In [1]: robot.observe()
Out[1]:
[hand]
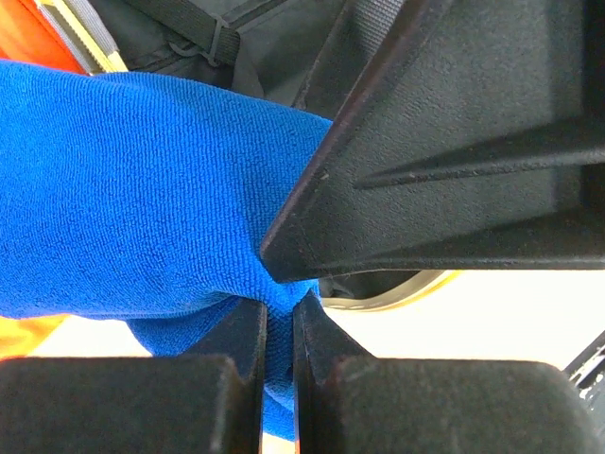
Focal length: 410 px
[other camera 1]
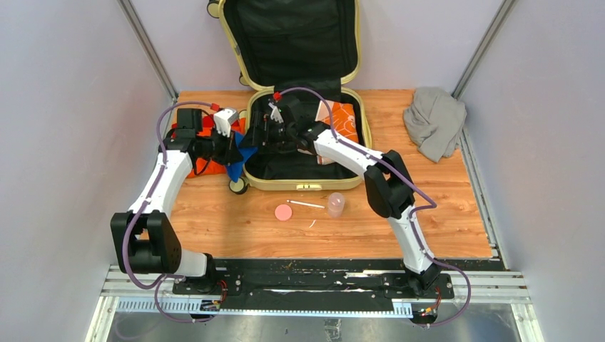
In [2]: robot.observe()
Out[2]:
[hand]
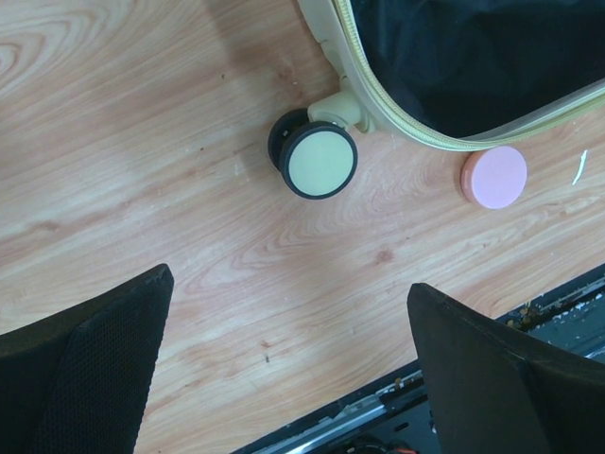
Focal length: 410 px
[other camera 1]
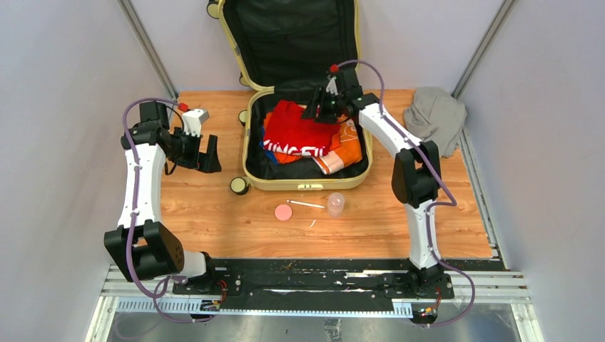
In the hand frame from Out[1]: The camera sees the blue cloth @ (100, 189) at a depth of 0.115 m.
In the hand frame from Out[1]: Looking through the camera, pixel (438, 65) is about 0.074 m away.
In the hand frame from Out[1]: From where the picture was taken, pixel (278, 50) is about 0.290 m away.
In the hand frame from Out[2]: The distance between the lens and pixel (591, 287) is 0.434 m.
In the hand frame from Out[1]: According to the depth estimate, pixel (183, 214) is 0.112 m from the camera.
